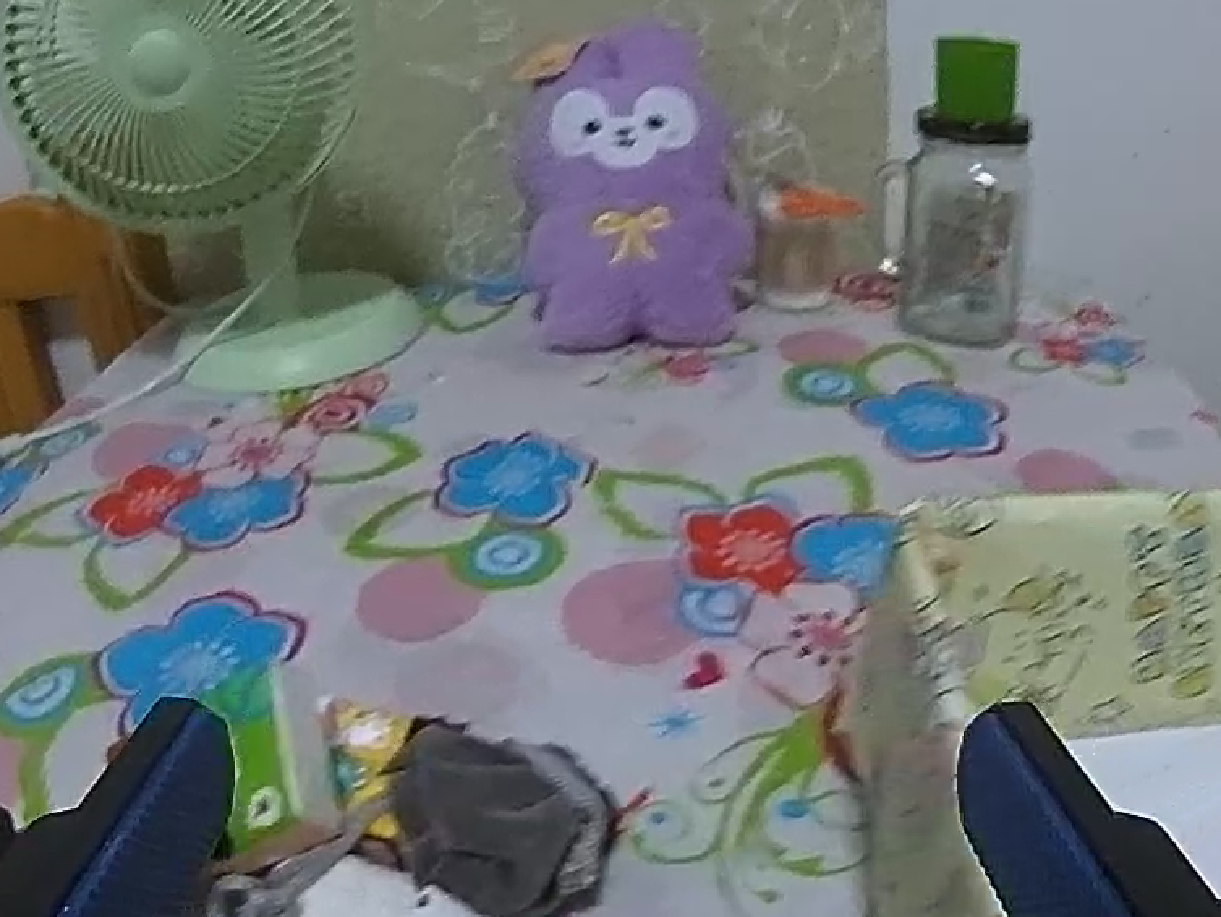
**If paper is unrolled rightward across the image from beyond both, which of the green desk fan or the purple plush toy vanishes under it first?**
The green desk fan

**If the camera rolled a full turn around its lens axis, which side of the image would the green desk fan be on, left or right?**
Left

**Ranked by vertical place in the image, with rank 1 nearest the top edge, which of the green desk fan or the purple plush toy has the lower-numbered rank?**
The green desk fan

